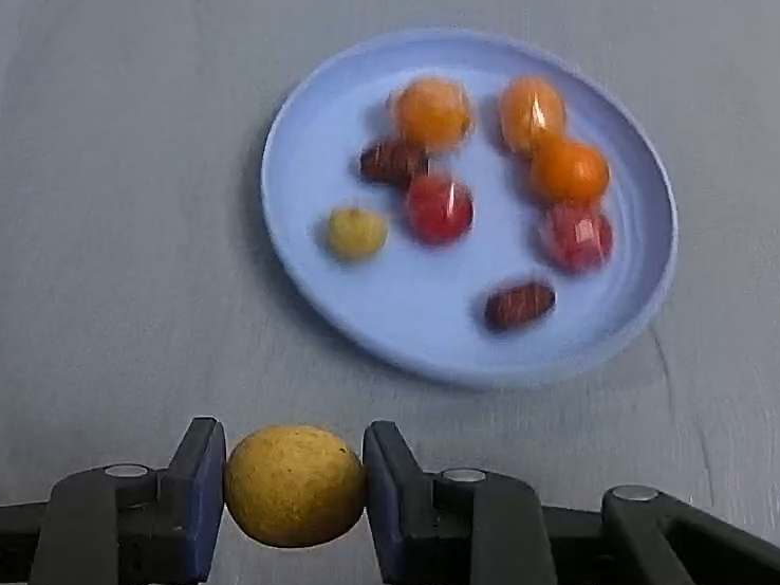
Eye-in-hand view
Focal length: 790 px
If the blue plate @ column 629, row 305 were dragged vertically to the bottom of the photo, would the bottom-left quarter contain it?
no

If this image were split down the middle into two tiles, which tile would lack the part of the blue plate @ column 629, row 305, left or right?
left

